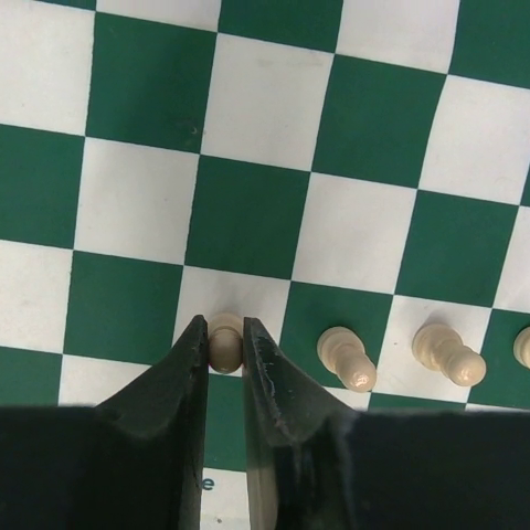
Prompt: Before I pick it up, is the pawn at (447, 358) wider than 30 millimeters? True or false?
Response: False

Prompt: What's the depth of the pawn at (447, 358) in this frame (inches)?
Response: 6 inches

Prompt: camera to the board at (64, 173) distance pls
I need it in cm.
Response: 15 centimeters

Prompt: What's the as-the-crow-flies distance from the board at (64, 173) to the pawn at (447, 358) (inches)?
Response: 5 inches

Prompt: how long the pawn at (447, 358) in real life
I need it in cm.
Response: 3 centimeters

